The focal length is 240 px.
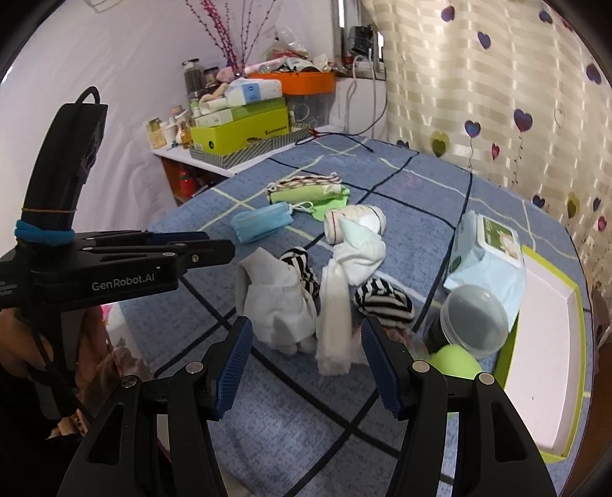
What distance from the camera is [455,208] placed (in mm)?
360

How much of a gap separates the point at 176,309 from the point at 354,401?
215mm

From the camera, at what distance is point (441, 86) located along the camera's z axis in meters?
0.412

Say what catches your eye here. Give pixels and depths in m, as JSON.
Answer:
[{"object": "green bottle", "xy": [455, 361], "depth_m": 0.132}, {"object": "long white sock", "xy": [334, 320], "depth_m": 0.188}, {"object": "grey-white sock", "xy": [275, 302], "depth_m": 0.171}, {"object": "grey lid", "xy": [474, 320], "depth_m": 0.154}]

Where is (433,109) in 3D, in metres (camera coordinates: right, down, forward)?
(0.349, -0.407, 0.472)

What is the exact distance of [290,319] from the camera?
0.577 ft

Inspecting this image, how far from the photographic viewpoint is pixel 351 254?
0.232 metres

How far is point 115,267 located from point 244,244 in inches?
9.26

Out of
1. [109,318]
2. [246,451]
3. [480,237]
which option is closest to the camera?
[246,451]

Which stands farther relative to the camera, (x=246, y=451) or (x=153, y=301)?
(x=153, y=301)

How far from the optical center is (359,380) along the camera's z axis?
0.184 metres

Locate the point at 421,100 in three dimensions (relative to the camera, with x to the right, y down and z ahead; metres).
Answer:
(0.320, -0.440, 0.481)

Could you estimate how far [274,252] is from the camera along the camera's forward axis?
300 mm

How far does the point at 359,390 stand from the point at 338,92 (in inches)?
34.42

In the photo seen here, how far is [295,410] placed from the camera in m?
0.168

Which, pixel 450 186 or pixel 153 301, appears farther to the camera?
pixel 450 186

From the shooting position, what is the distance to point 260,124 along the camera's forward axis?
0.584m

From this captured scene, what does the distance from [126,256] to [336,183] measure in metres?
0.302
